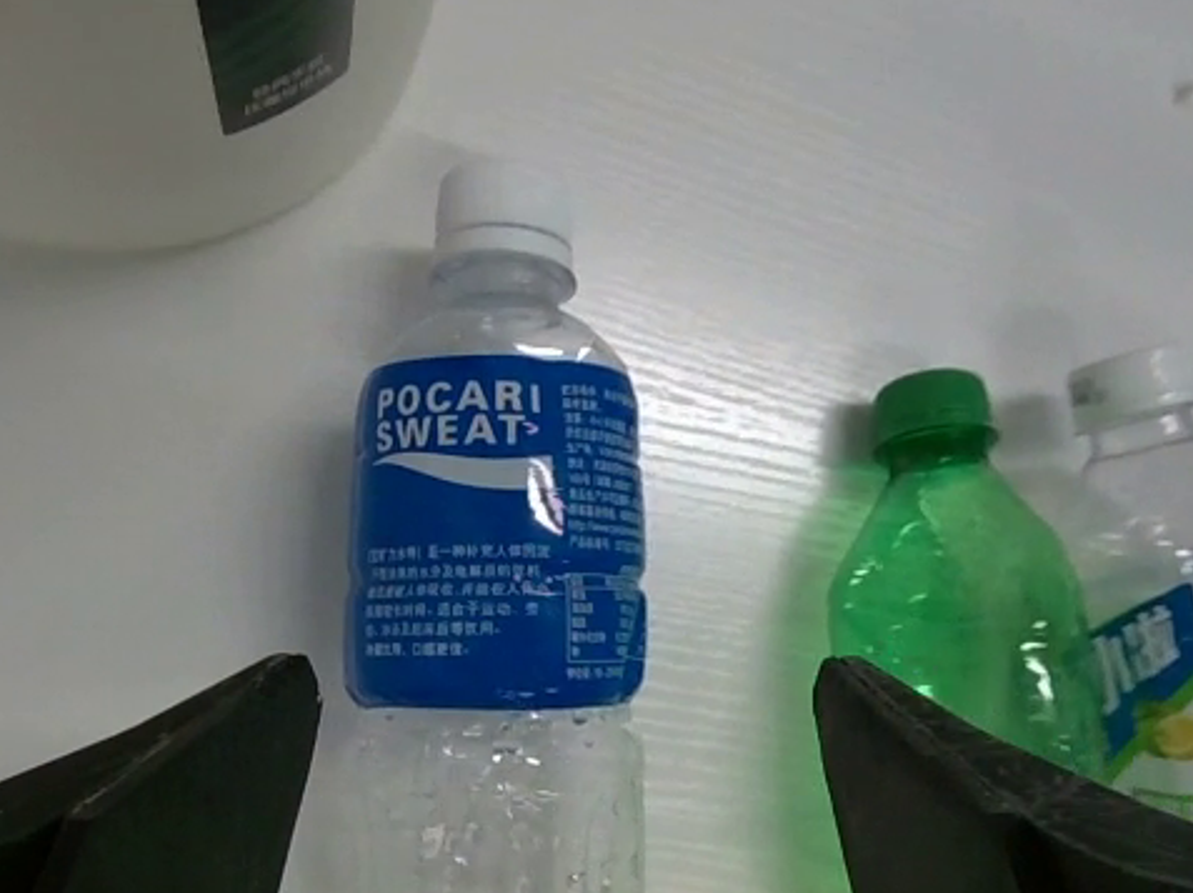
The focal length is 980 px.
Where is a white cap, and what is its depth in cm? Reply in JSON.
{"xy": [1129, 386], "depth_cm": 25.2}
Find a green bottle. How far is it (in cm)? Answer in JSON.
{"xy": [956, 594], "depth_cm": 23.6}
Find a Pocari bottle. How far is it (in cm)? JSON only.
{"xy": [496, 606], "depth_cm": 18.3}
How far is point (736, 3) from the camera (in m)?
0.273
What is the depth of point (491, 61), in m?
0.253
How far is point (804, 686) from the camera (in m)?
0.265
